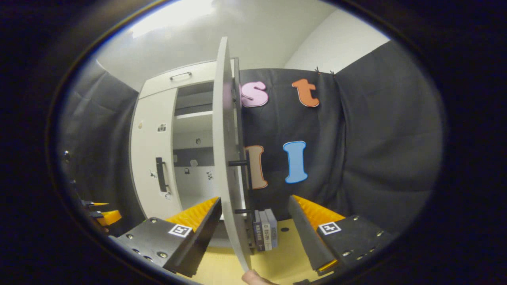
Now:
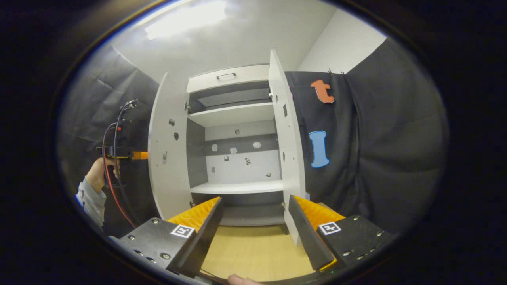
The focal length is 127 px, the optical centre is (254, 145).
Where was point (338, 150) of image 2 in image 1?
[319, 163]
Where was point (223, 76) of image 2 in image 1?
[177, 76]
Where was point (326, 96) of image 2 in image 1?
[310, 98]
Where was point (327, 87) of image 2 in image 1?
[312, 88]
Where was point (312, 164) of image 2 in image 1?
[286, 180]
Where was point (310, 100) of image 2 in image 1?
[290, 103]
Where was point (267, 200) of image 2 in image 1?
hidden
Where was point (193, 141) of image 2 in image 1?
hidden
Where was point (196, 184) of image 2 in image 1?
hidden
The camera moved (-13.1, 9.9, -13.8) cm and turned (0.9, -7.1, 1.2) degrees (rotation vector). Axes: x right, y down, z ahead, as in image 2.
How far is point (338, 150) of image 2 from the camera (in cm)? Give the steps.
In image 1: (319, 163)
Lens distortion: too large to triangulate
Estimated depth ≈ 85.2 cm
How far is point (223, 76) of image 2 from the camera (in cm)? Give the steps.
In image 1: (177, 76)
Lens distortion: too large to triangulate
Estimated depth ≈ 63.1 cm
